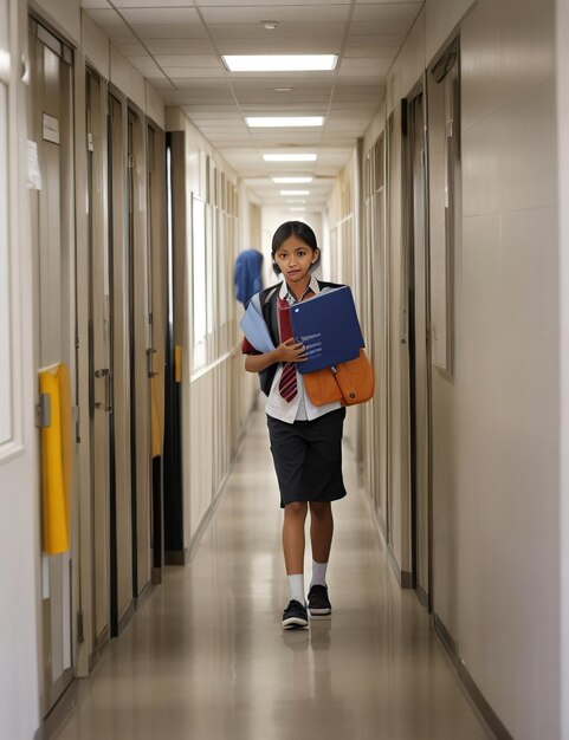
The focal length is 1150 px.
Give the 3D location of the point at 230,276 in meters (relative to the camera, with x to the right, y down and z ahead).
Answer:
(-0.60, -1.03, 12.60)

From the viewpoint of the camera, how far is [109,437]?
18.0 feet

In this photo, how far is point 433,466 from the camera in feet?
17.7

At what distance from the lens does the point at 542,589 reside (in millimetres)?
3230

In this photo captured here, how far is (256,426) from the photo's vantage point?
598 inches

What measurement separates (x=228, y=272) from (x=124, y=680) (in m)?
7.98

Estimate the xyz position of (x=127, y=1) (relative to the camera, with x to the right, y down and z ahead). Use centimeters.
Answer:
(-68, -159, 495)

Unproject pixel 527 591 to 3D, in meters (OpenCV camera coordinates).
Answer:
(0.73, 0.67, 3.44)

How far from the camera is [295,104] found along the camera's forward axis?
7988mm

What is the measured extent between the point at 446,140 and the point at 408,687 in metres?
2.31

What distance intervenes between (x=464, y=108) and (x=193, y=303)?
415 cm

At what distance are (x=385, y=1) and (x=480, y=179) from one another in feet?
4.85

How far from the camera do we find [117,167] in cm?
564

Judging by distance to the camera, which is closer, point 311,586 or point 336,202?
point 311,586

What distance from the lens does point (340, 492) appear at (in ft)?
18.8

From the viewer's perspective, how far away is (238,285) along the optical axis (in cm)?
1285

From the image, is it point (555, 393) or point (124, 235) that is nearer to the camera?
point (555, 393)

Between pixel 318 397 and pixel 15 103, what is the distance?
2259 mm

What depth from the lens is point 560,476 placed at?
301cm

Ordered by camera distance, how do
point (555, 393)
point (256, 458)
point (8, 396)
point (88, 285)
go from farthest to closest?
point (256, 458) → point (88, 285) → point (8, 396) → point (555, 393)

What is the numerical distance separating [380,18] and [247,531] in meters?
3.92

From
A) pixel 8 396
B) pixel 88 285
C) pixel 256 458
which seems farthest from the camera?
pixel 256 458

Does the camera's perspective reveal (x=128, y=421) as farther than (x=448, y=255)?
Yes
